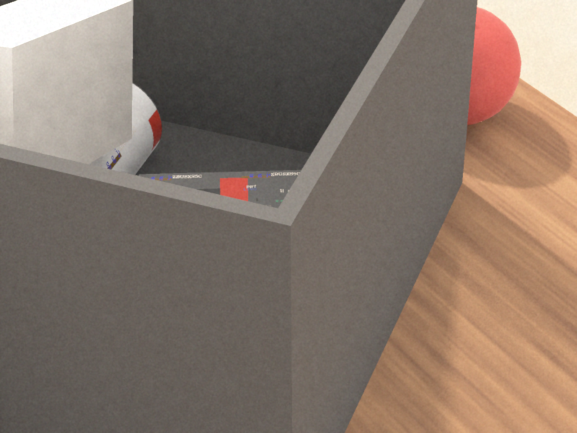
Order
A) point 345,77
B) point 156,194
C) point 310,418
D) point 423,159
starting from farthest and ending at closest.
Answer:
1. point 345,77
2. point 423,159
3. point 310,418
4. point 156,194

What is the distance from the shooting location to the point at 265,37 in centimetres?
78.8

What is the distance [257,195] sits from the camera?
75.3 centimetres

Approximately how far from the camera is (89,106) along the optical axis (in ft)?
2.277

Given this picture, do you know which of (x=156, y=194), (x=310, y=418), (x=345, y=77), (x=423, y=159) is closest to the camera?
(x=156, y=194)

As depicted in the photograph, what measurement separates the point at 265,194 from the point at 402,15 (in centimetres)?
16.4

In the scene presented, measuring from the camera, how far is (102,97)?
2.318ft

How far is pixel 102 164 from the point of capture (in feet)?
2.459

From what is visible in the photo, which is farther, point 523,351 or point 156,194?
point 523,351

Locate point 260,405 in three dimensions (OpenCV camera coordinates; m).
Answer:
(-0.011, 0.073, 0.575)

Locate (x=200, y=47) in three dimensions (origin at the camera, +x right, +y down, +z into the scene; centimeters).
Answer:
(-4.7, -9.1, 80.8)

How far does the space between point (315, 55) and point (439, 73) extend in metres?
0.110

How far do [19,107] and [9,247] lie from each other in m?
0.083

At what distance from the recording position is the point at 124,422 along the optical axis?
24.11 inches

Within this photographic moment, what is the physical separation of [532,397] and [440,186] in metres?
0.125

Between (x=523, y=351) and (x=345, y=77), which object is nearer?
(x=523, y=351)

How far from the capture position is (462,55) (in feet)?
2.400

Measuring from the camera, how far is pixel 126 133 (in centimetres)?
73.8

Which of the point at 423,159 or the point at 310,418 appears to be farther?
the point at 423,159

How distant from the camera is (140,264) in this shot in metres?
0.552

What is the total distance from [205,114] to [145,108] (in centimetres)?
5.7

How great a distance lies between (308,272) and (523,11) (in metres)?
0.625

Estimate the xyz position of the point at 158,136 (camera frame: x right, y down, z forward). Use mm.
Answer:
(-70, -43, 799)
